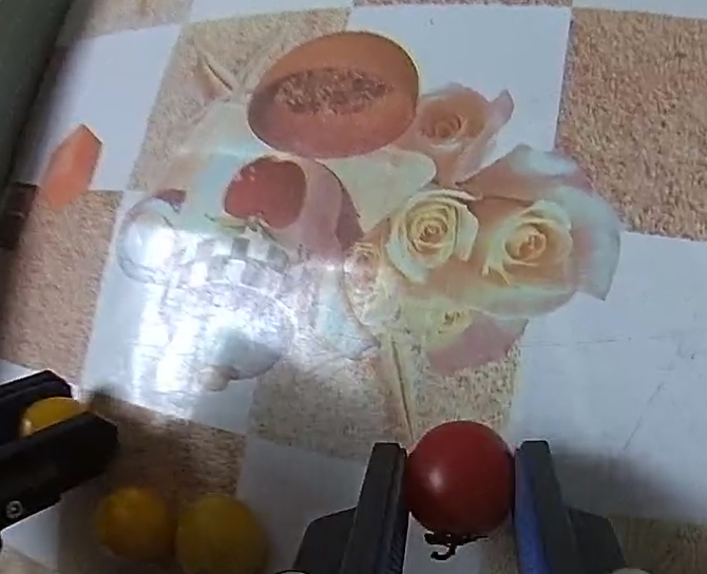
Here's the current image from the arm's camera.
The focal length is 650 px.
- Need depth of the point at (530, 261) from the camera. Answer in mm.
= 147
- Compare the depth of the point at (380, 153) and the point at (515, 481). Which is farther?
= point at (380, 153)
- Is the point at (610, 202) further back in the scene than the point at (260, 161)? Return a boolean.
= false
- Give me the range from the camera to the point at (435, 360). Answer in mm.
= 150
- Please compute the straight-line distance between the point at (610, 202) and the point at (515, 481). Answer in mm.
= 71
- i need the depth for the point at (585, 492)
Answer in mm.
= 130
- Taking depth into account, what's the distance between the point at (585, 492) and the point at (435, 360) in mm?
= 46
